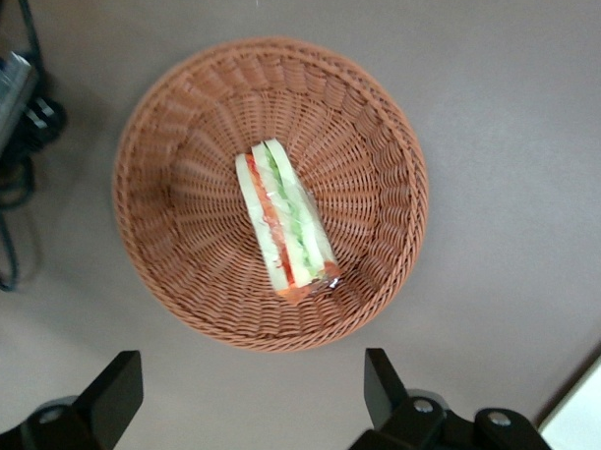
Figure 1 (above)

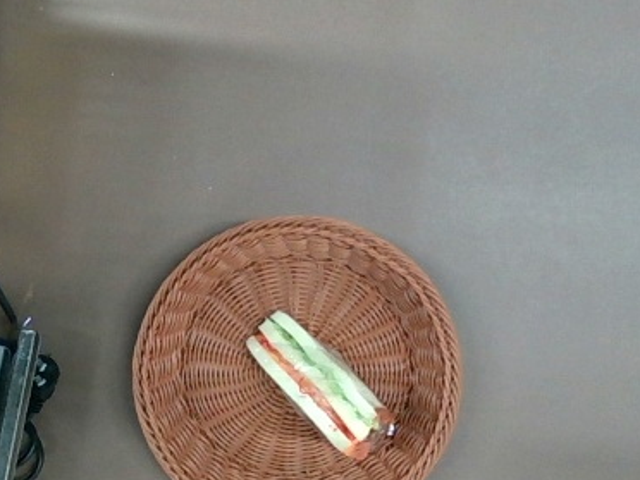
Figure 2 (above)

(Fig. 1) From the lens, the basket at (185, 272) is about forty-one centimetres away.
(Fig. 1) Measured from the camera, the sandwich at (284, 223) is thirty-one centimetres away.
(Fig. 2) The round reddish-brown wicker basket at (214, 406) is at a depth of sixty-three centimetres.
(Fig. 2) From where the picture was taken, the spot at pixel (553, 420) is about sixty-five centimetres away.
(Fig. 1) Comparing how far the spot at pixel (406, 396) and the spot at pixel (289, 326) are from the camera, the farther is the spot at pixel (289, 326).
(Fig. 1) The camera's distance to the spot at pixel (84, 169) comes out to forty-one centimetres.
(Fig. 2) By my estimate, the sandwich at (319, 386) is fifty-five centimetres from the camera.
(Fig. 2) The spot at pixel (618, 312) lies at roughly sixty-five centimetres from the camera.
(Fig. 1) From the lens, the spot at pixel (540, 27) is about thirty-five centimetres away.
